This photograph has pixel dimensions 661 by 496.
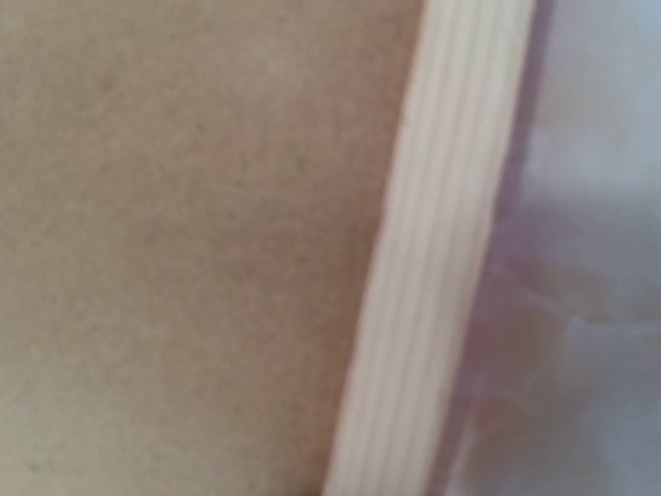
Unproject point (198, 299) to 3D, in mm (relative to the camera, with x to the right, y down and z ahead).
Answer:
(-22, 9, 102)

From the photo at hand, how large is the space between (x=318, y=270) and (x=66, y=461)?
0.061m

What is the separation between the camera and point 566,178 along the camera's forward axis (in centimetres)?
9.4

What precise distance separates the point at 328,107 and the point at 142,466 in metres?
0.072

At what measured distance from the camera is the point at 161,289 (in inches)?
4.02

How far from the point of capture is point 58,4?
0.100 m

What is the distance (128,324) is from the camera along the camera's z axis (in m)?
0.103

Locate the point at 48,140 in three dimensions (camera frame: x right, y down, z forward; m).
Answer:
(-0.050, -0.019, 0.102)

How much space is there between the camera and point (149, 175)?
10.1cm

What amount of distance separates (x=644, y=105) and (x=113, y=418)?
0.105 m

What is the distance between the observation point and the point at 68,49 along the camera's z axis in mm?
100

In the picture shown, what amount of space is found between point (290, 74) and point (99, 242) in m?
0.044

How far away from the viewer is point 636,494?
0.096 metres

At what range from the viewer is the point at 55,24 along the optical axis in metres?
0.100

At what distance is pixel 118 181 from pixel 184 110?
17 mm

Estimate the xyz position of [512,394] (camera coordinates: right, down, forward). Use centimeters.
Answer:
(3.0, 2.4, 9.8)

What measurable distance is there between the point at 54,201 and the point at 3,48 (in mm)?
30

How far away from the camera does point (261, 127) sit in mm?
99
